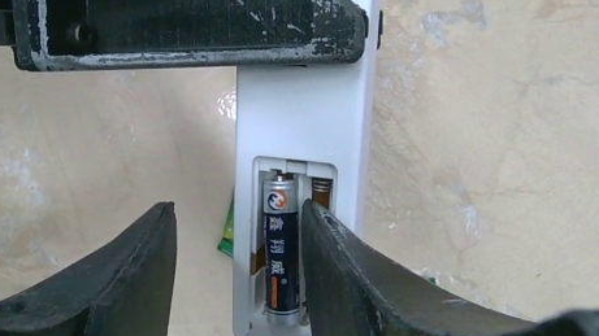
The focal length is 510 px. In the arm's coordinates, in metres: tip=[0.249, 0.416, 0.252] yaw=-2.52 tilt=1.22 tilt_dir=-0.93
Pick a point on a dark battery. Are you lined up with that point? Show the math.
Dark battery: at (280, 205)
Going straight down, the gripper lands at: (238, 213)
Error right in the image ≈ 0.012 m
Error up in the image ≈ 0.000 m
Image right, in the arm's axes = (cos(yaw), sin(yaw)) = (cos(-2.52), sin(-2.52)) = (-0.813, -0.582)
Image up, in the arm's axes = (-sin(yaw), cos(yaw)) = (0.582, -0.813)
Move = error right · image right + error up · image up = 0.012 · (-0.813, -0.582) + 0.000 · (0.582, -0.813) = (-0.010, -0.007) m
Goal = tip + move = (0.249, 0.416) + (-0.010, -0.007) = (0.239, 0.409) m
Distance to move = √((-0.010)² + (-0.007)²) = 0.012 m
Lined up (within 0.02 m)? 0.012 < 0.02, so yes
